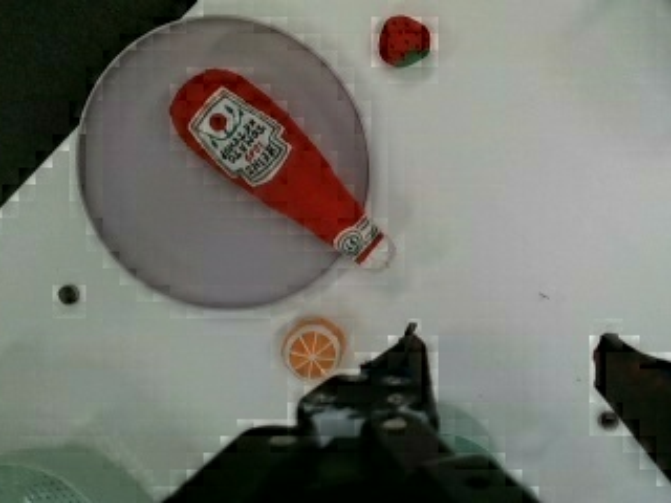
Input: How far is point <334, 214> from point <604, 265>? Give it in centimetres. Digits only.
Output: 23.9
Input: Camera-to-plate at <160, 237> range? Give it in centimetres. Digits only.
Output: 54.9
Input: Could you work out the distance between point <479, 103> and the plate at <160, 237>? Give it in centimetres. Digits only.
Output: 28.8
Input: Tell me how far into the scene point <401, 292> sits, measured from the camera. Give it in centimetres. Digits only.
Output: 55.0
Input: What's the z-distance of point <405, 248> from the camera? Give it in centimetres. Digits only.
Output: 54.8
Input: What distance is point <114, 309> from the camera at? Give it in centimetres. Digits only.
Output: 56.1
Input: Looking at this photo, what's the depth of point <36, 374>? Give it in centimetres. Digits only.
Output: 56.7
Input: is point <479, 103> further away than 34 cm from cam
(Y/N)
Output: Y
